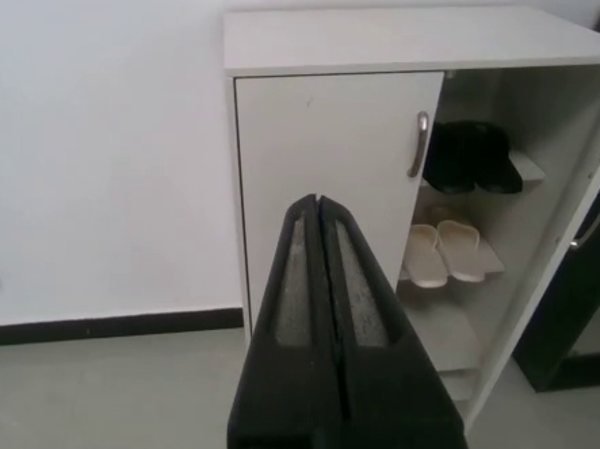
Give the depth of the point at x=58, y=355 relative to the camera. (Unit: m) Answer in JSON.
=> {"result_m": 1.04}
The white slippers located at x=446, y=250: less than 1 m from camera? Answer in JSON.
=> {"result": true}
